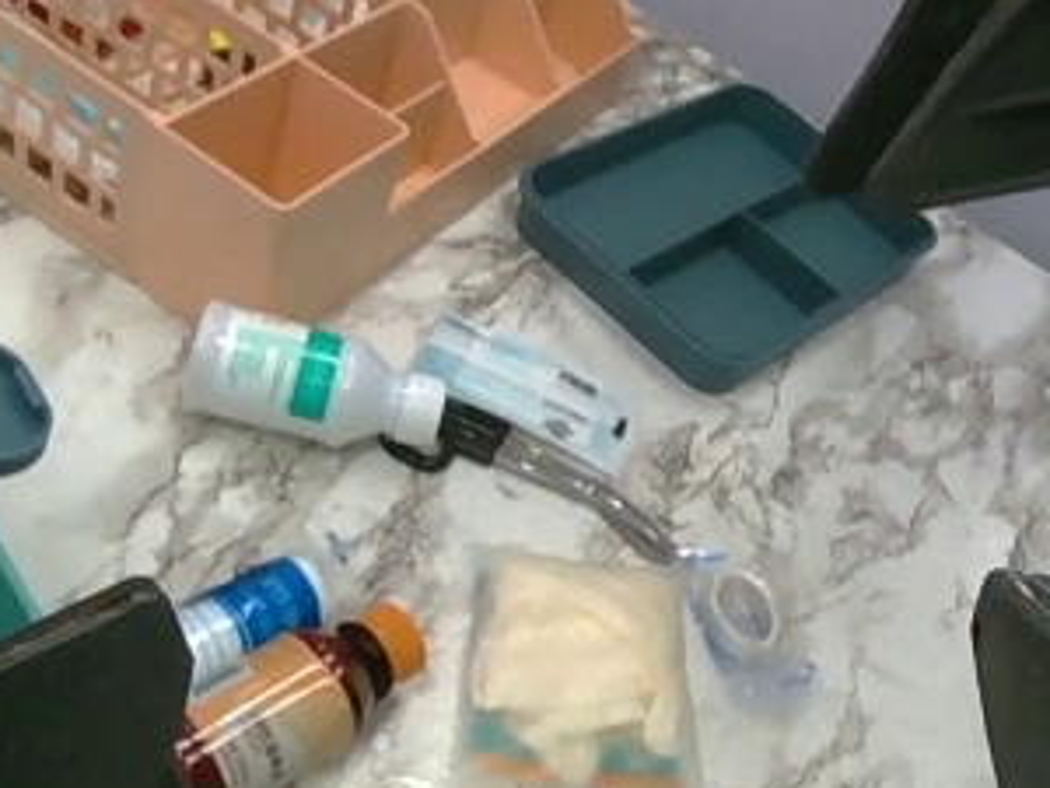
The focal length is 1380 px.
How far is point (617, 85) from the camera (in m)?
0.783
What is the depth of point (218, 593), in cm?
46.9
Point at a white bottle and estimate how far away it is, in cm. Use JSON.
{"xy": [267, 372], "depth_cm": 52.8}
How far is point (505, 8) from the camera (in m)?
0.709
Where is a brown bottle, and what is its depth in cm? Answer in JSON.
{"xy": [299, 705], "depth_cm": 43.6}
